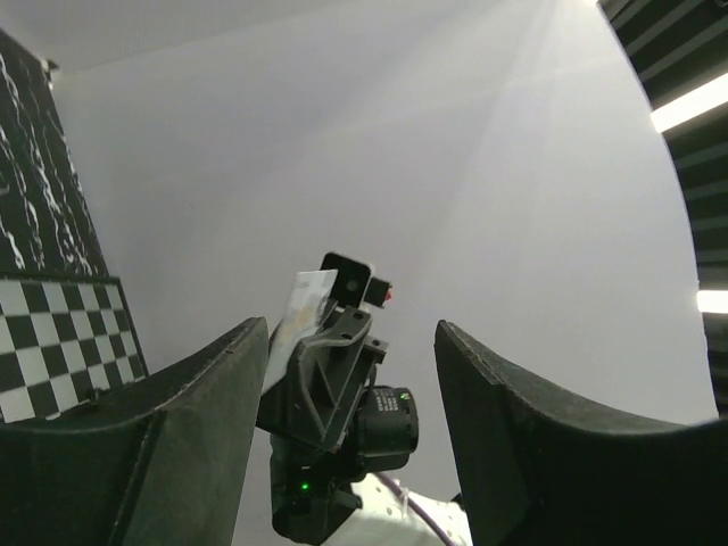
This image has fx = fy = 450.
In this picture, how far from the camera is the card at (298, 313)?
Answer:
I'd say 19.8 centimeters.
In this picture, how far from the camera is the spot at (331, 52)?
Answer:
I'd say 78.3 centimeters.
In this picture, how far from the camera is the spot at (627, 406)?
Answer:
I'd say 74.5 centimeters.
